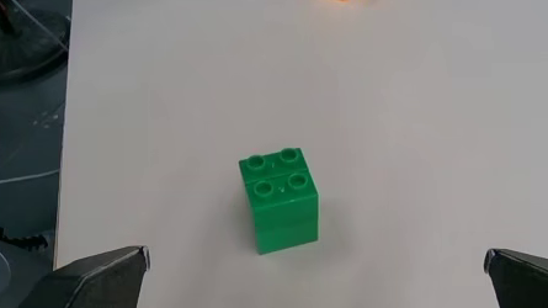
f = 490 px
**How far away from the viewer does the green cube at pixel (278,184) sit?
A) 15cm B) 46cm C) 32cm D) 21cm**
D) 21cm

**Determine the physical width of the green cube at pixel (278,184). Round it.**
3cm.

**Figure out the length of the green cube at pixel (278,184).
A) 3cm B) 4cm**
B) 4cm

